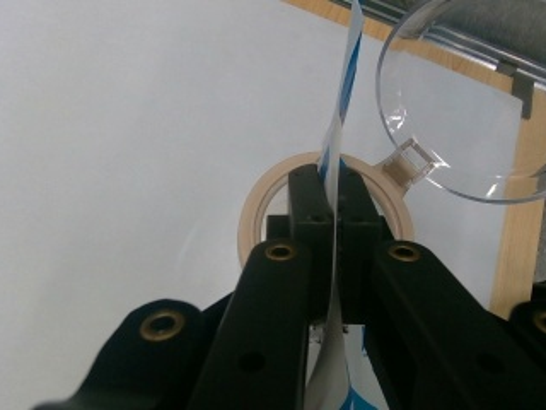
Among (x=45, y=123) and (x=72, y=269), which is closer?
(x=72, y=269)

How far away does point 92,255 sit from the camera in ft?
0.788

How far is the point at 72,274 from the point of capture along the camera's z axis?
23.6 centimetres

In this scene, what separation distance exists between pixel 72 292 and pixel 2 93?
149 mm

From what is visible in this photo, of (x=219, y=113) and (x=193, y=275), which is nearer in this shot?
(x=193, y=275)

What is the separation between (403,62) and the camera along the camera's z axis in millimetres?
133

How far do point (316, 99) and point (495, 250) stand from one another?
0.179 m

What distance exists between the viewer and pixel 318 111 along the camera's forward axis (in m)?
0.283

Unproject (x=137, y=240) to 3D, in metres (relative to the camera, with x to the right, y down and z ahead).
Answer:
(-0.088, 0.023, 0.245)

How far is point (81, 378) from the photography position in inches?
8.70

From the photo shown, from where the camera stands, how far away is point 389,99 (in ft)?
0.470

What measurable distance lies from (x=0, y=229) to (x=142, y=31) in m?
0.171

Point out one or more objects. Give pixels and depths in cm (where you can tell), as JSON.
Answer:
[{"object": "bowl", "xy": [502, 98], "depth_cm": 30.7}, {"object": "bag", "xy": [336, 128]}, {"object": "tan ring", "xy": [255, 222]}]

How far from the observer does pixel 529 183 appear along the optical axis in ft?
0.422

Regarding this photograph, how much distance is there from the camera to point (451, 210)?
27.2 cm

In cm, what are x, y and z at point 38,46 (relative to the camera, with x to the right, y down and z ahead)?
(-16.9, -11.4, 27.6)

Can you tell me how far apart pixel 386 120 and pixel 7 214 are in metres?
0.237

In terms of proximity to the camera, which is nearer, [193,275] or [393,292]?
[393,292]
